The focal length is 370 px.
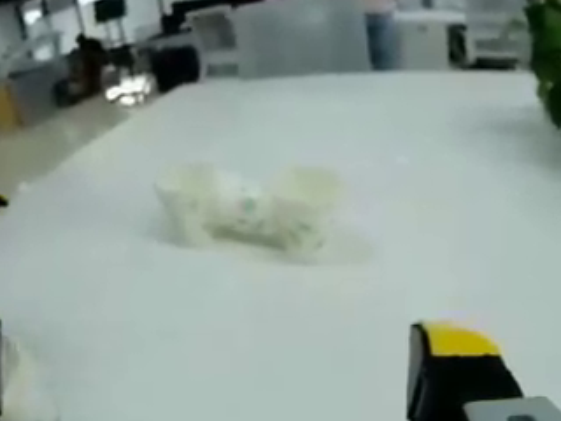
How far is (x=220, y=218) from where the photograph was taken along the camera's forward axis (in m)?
0.439

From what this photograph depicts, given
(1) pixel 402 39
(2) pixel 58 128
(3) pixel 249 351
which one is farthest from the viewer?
(2) pixel 58 128

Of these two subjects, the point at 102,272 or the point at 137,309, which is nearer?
the point at 137,309

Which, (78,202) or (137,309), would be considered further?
(78,202)

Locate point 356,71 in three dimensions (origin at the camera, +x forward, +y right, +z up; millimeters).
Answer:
(1098, 253, 423)

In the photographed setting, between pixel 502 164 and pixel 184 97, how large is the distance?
37.46 inches

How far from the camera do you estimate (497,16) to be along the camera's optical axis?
2.097m

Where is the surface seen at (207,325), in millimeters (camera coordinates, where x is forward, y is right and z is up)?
(339, -65, -110)

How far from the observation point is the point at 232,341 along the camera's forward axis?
1.059 ft

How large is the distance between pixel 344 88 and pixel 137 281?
0.788 meters

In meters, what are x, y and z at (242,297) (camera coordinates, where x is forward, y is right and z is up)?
(0.370, -0.036, -0.088)

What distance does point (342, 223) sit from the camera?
46.0 centimetres

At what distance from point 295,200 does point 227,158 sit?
32.8cm

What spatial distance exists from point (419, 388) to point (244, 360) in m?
0.238

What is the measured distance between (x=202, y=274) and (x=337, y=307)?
0.507 feet

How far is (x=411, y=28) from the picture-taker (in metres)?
2.520

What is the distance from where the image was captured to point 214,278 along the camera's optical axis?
0.398 meters

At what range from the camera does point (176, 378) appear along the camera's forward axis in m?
0.288

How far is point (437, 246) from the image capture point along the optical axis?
1.308 ft

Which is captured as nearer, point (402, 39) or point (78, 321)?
point (78, 321)

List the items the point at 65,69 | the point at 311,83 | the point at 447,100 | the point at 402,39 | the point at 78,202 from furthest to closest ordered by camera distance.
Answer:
the point at 65,69
the point at 402,39
the point at 311,83
the point at 447,100
the point at 78,202

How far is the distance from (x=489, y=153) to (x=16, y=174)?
358.8 centimetres

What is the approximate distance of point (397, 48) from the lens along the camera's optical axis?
2.361 meters
